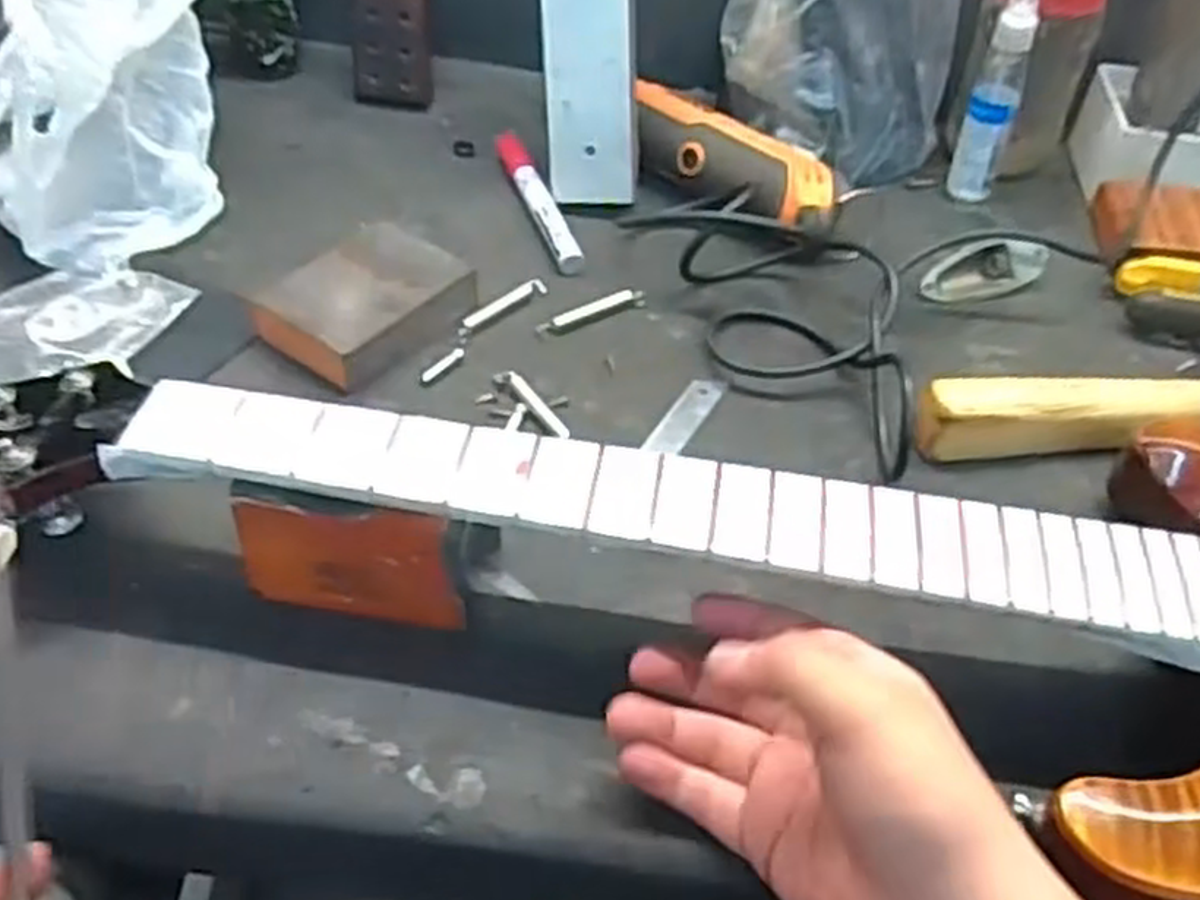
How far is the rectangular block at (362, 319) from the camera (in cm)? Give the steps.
Edges: (285, 357), (443, 247)
Real span across the view ≈ 10.4 cm
Span in pixels = √((443 - 285)² + (357 - 247)²) = 193 px
Focal length ≈ 1090 px
Depth = focal length · real span / span in pixels = 1090 · 10.4 / 193 = 58.7 cm
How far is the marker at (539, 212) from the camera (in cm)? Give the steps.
Edges: (501, 133), (577, 274)
Real span across the view ≈ 9.9 cm
Span in pixels = √((577 - 501)² + (274 - 133)²) = 160 px
Depth = focal length · real span / span in pixels = 1090 · 9.9 / 160 = 67.4 cm
